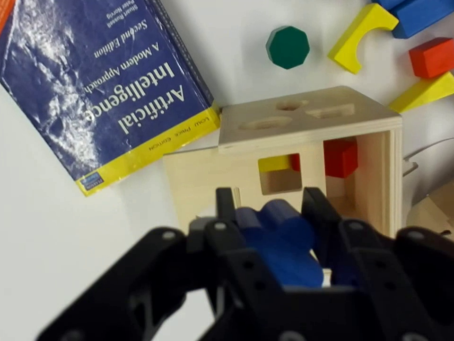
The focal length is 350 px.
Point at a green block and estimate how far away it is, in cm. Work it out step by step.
Pixel: (287, 47)
Opposite edges: (268, 37), (307, 56)
Apparent size = sqrt((307 - 268)^2 + (56 - 37)^2) = 43 px
True size ≈ 4.3 cm
Depth = focal length * true size / apparent size = 350 * 4.3 / 43 = 35.0 cm
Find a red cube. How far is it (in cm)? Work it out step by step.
Pixel: (433, 57)
Opposite edges: (429, 41), (440, 75)
Apparent size = sqrt((440 - 429)^2 + (75 - 41)^2) = 36 px
True size ≈ 3.6 cm
Depth = focal length * true size / apparent size = 350 * 3.6 / 36 = 35.0 cm
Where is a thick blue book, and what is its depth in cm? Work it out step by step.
Pixel: (87, 90)
Opposite edges: (15, 101), (168, 17)
Apparent size = sqrt((168 - 15)^2 + (101 - 17)^2) = 175 px
True size ≈ 18.8 cm
Depth = focal length * true size / apparent size = 350 * 18.8 / 175 = 37.6 cm
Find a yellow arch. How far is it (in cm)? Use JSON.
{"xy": [347, 43], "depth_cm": 34.5}
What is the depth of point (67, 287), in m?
0.538
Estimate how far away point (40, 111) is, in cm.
37.8
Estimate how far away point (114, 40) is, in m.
0.346
